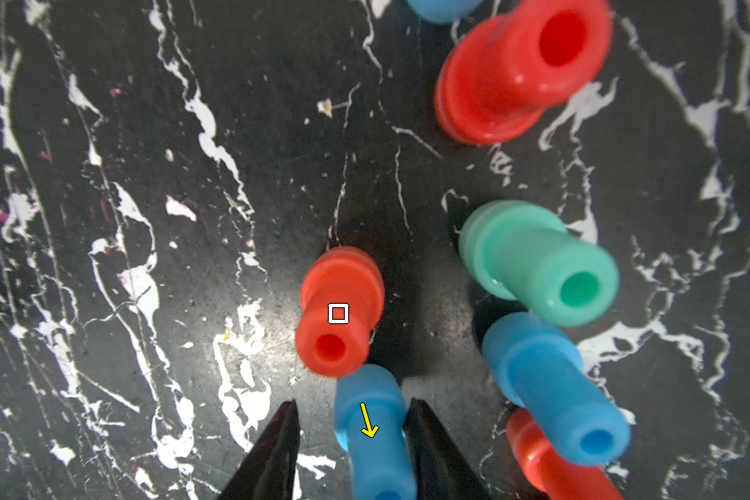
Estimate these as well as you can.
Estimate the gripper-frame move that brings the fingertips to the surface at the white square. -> Left by 0.4 centimetres, up by 4.8 centimetres, back by 1.0 centimetres
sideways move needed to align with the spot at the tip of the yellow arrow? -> Right by 0.4 centimetres
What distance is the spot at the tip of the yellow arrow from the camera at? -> 8.0 centimetres
